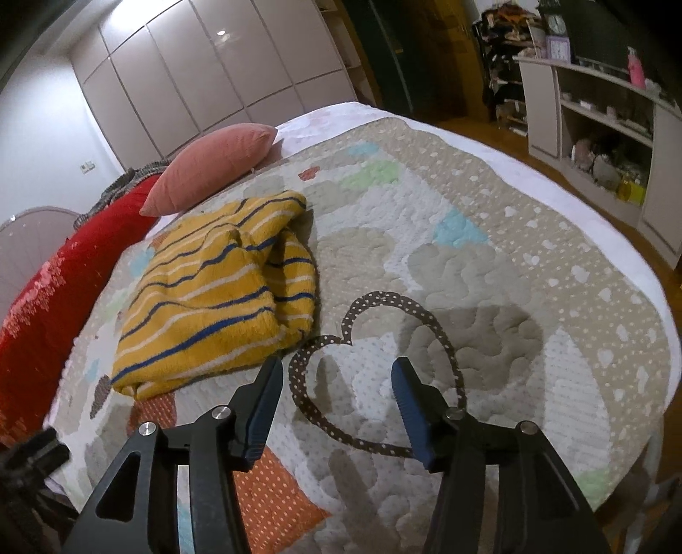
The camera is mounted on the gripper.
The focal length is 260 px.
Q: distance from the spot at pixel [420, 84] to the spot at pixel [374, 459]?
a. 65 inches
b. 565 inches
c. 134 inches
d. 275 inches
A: c. 134 inches
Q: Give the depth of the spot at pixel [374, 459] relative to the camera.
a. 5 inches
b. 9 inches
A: a. 5 inches
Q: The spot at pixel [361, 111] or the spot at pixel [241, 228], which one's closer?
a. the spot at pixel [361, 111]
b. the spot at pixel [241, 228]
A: b. the spot at pixel [241, 228]
